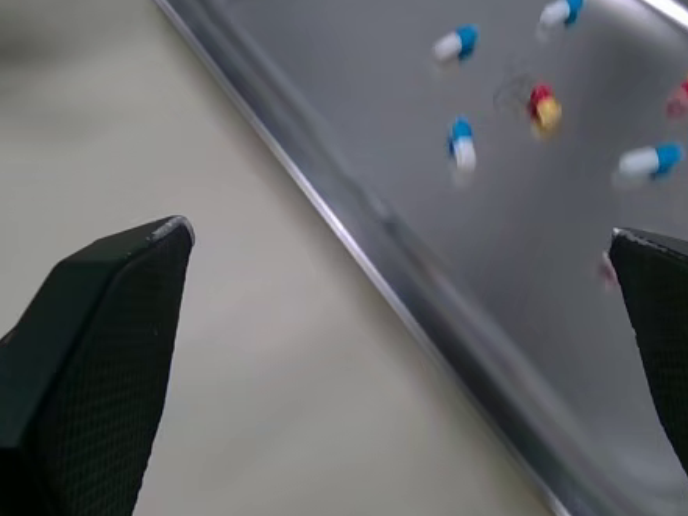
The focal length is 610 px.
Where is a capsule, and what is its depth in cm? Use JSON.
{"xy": [457, 45], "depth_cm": 24.5}
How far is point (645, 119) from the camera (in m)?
0.23
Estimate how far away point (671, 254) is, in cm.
8.5
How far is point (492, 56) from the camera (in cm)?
24.6
